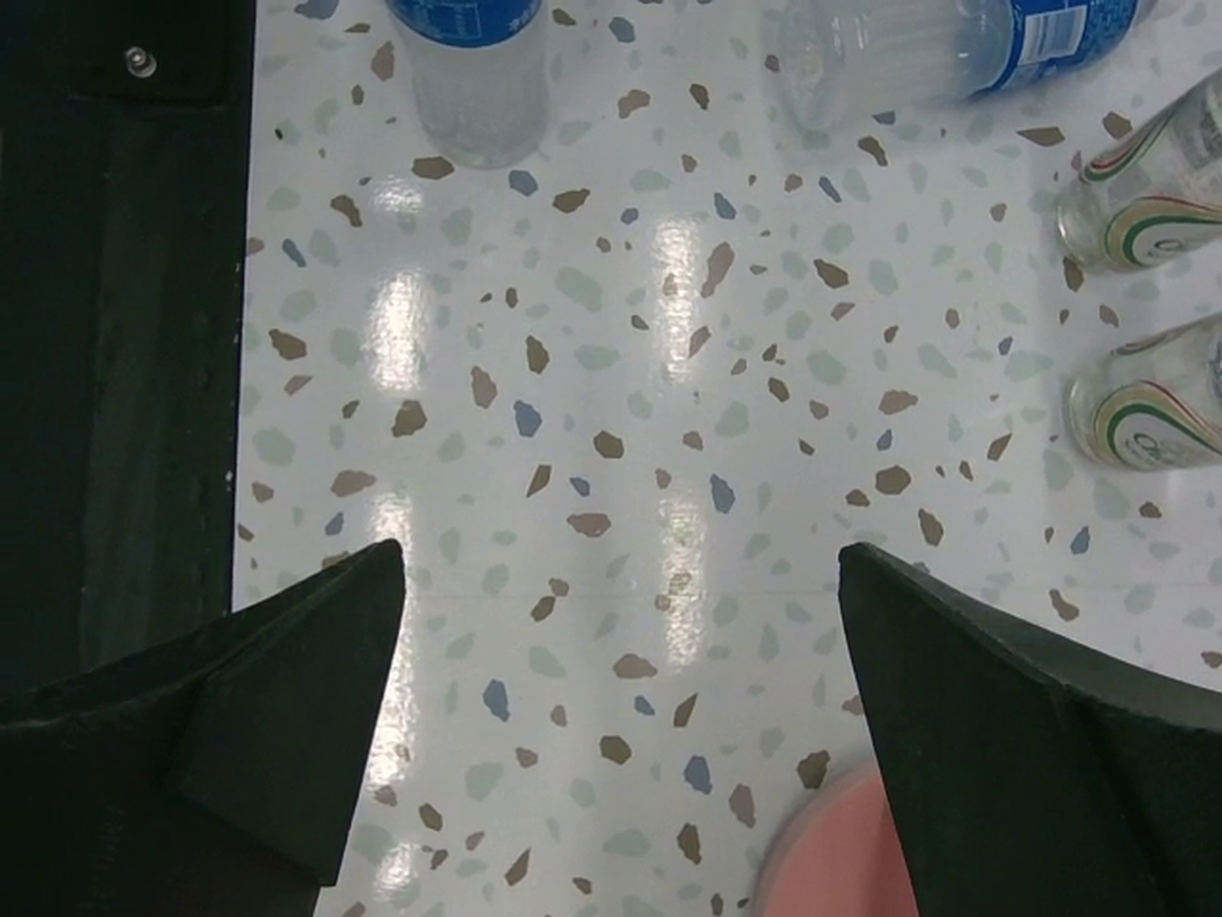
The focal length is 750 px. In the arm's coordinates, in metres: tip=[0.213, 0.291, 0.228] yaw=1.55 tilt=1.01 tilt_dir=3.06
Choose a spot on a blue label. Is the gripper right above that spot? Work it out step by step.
Blue label: pixel (489, 29)
Spot straight below the gripper: (578, 563)
Error right in the picture ≈ -0.040 m
Error up in the picture ≈ 0.195 m
Picture right, in the arm's axes = (cos(yaw), sin(yaw)) = (cos(1.55), sin(1.55)) = (0.021, 1.000)
Picture up, in the arm's axes = (-sin(yaw), cos(yaw)) = (-1.000, 0.021)
Move = error right · picture right + error up · picture up = -0.040 · (0.021, 1.000) + 0.195 · (-1.000, 0.021) = (-0.196, -0.036) m
Goal = tip + move = (0.213, 0.291) + (-0.196, -0.036) = (0.017, 0.255) m
Length of the move = √((-0.196)² + (-0.036)²) = 0.199 m
Lined up (within 0.02 m)? 0.199 ≥ 0.02, so no
